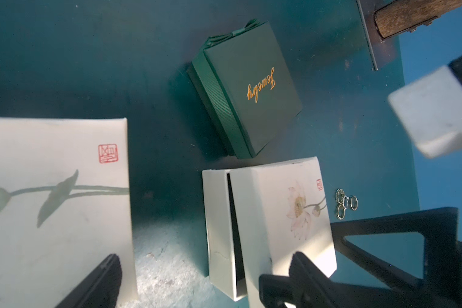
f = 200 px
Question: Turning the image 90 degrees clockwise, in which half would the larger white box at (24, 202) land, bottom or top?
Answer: Top.

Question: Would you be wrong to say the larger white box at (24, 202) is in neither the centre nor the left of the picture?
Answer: Yes.

